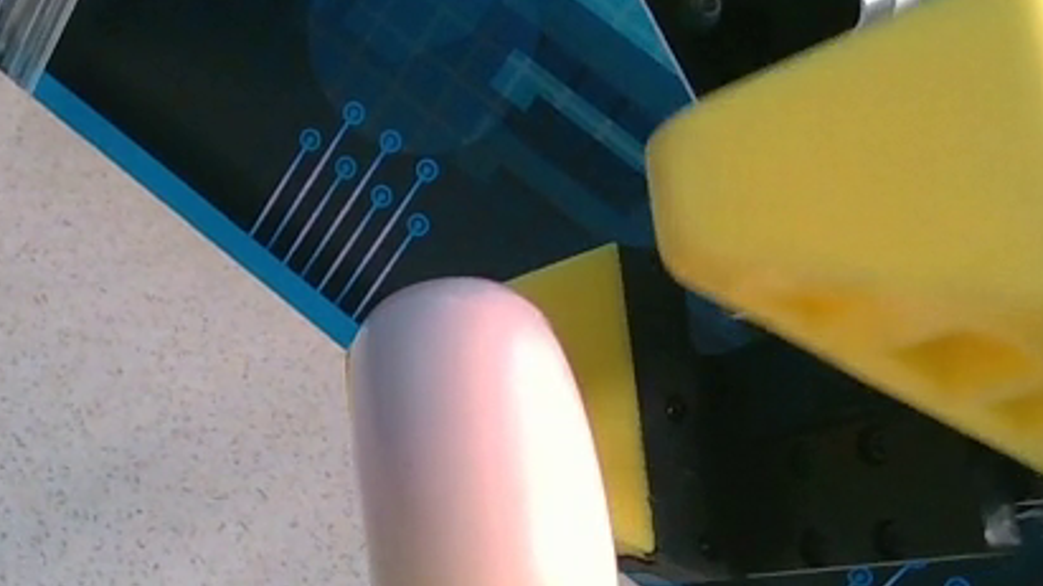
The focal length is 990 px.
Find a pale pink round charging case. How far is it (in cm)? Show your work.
Location: (478, 483)
Edges: (369, 562), (611, 516)
Span in the image = sqrt((611 - 369)**2 + (562 - 516)**2) = 246 px
Physical span ~ 2.1 cm
Distance from the camera = focal length * physical span / span in the image = 990 * 2.1 / 246 = 8.5 cm
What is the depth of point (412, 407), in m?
0.081
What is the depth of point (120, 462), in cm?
49.4
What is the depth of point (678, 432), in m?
0.182
